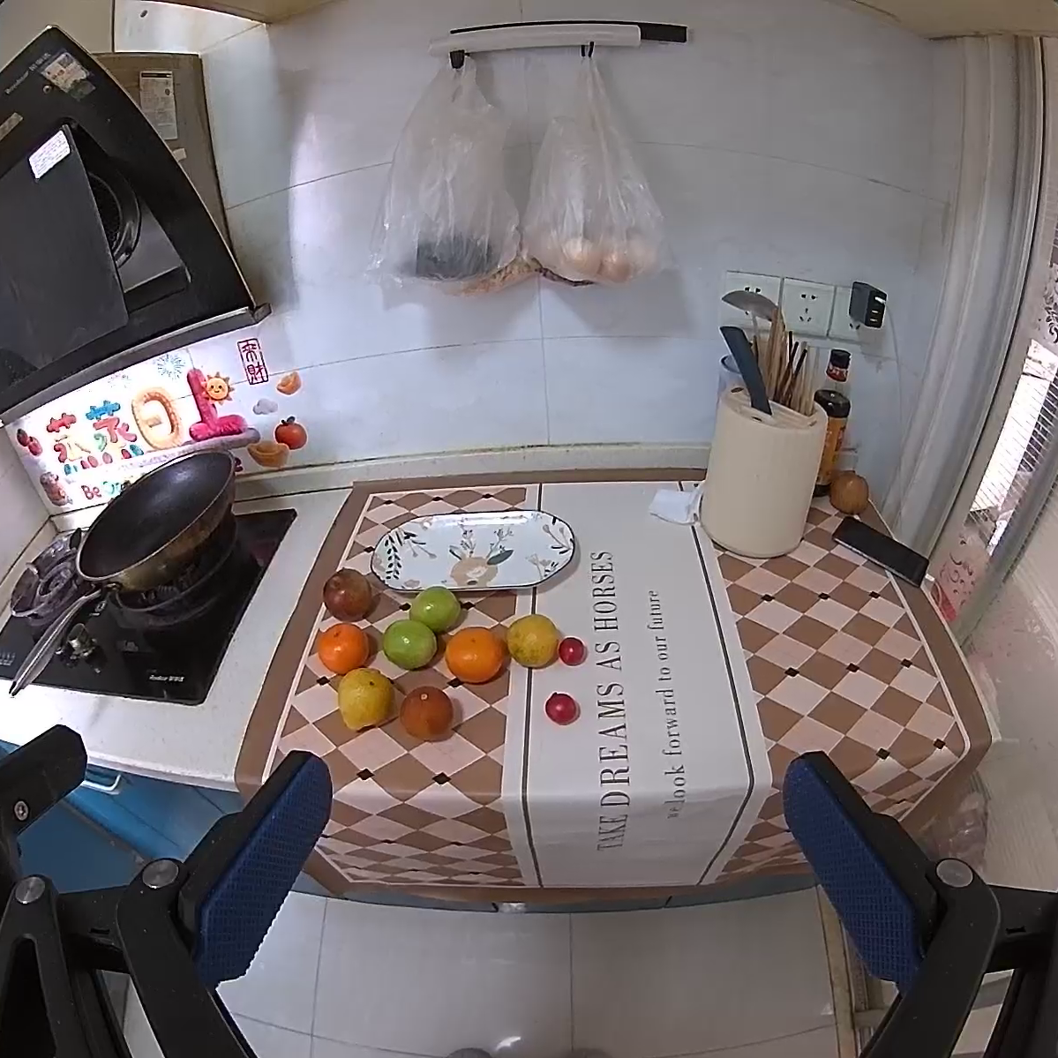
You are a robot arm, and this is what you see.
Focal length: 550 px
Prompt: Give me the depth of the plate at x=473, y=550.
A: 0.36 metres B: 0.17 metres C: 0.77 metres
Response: C

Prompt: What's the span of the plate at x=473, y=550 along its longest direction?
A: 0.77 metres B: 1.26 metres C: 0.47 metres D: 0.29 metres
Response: D

